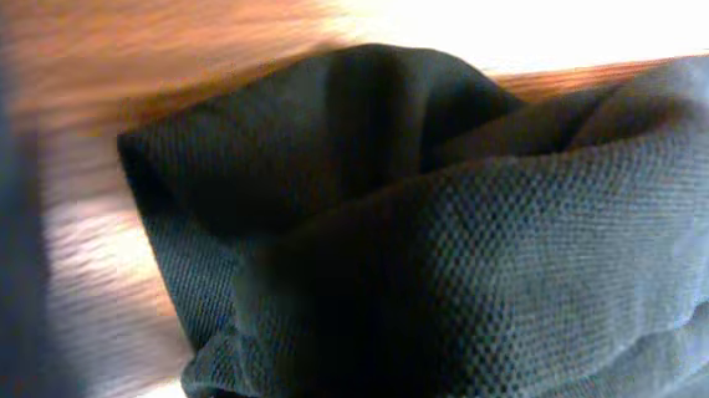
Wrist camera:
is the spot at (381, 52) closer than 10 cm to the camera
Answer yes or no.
yes
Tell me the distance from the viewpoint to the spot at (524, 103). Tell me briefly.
That's 10.1 cm.
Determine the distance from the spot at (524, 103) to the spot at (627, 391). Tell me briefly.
Around 6.7 cm, point to point.
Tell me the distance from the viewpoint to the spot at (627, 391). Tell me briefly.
Approximately 7.9 cm.
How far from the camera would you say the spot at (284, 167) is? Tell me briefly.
Close to 7.7 cm.
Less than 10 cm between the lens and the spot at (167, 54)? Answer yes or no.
yes
